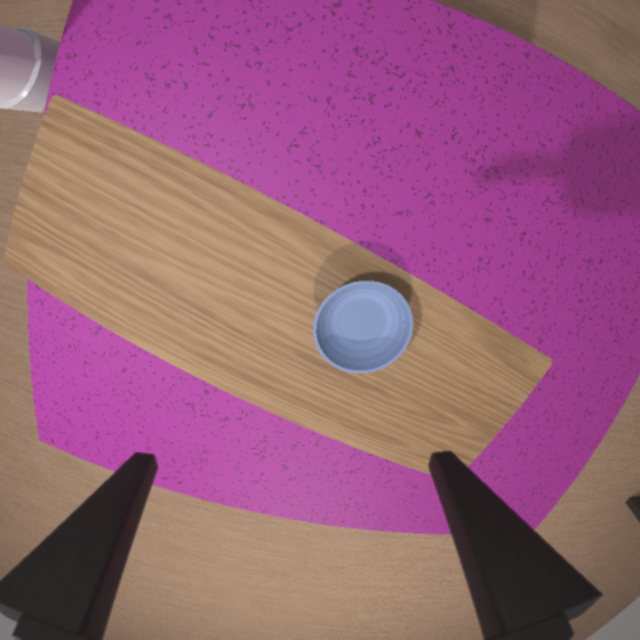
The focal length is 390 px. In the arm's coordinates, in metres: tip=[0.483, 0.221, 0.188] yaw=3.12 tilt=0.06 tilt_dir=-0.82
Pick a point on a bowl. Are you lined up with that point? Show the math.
Bowl: at (362, 327)
Spot straight below the gripper: (303, 242)
Error right in the image ≈ 0.058 m
Error up in the image ≈ -0.082 m
Image right, in the arm's axes = (cos(yaw), sin(yaw)) = (cos(3.12), sin(3.12)) = (-1.000, 0.022)
Image up, in the arm's axes = (-sin(yaw), cos(yaw)) = (-0.022, -1.000)
Move = error right × image right + error up × image up = 0.058 × (-1.000, 0.022) + (-0.082) × (-0.022, -1.000) = (-0.056, 0.083) m
Goal = tip + move = (0.483, 0.221) + (-0.056, 0.083) = (0.427, 0.304) m
Distance to move = √((-0.056)² + 0.083²) = 0.100 m
Lined up (within 0.02 m)? 0.100 ≥ 0.02, so no
